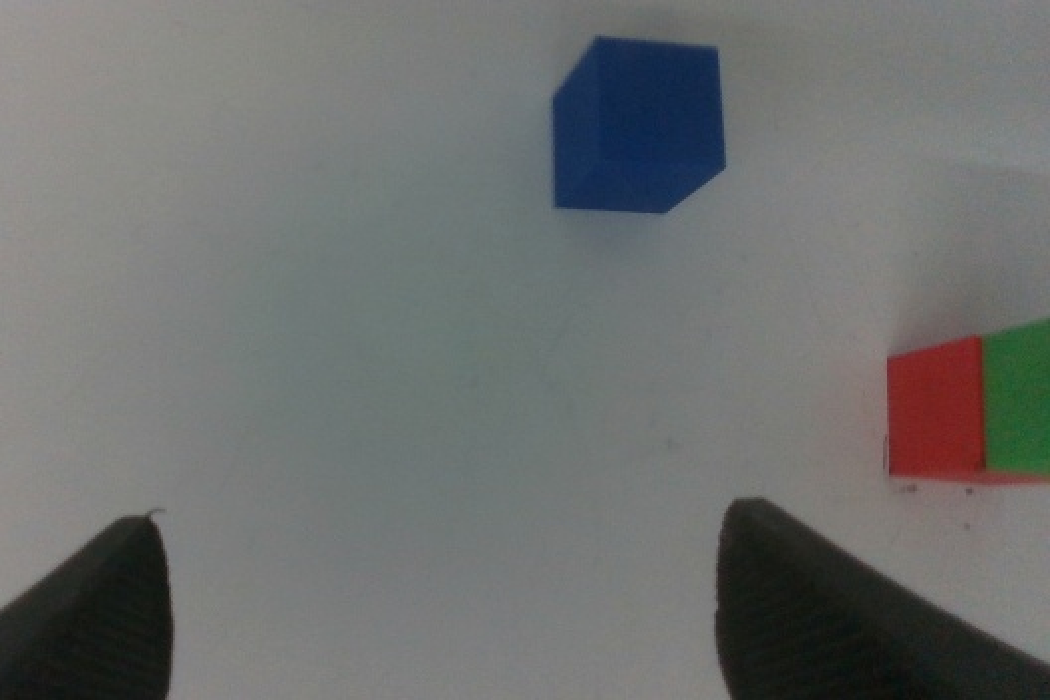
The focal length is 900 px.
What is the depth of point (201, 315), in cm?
34.4
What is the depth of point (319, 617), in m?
0.33
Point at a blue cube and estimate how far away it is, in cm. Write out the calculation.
Location: (635, 122)
Edge pixels: (551, 124), (722, 124)
Span in the image = 722 − 551 = 171 px
Real span ≈ 7.0 cm
Distance from the camera = focal length × real span ÷ span in the image = 900 × 7.0 ÷ 171 = 36.8 cm
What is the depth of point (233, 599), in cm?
32.6
